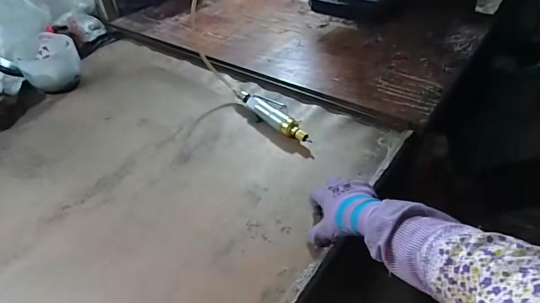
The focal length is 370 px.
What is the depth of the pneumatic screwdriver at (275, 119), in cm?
81.3
